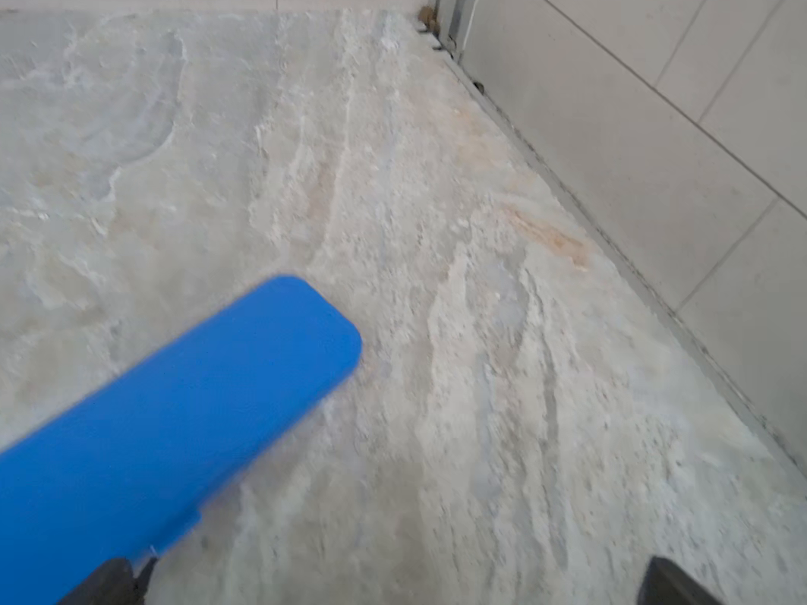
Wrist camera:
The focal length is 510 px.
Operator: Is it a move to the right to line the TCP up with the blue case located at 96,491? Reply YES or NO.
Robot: NO
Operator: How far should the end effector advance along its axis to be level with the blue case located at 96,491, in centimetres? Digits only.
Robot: 4.4
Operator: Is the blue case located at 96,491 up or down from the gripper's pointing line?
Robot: down
